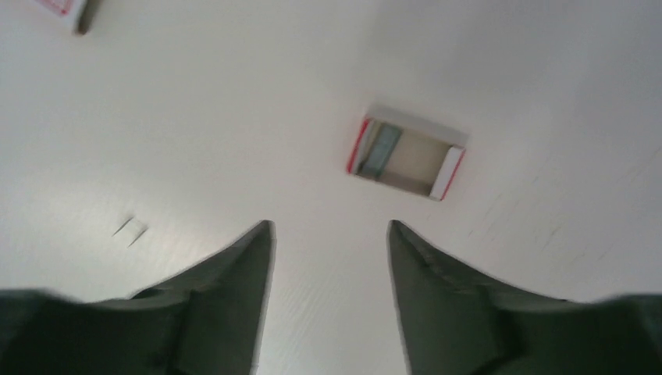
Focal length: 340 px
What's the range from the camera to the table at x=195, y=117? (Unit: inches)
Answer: 8.1in.
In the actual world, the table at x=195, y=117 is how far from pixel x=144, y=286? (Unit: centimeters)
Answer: 13.0cm.
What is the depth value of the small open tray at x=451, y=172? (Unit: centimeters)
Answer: 22.5cm.
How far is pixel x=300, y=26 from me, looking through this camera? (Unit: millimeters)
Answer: 193mm.
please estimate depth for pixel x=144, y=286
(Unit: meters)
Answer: 0.240m.
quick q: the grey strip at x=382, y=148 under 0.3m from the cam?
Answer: Yes.
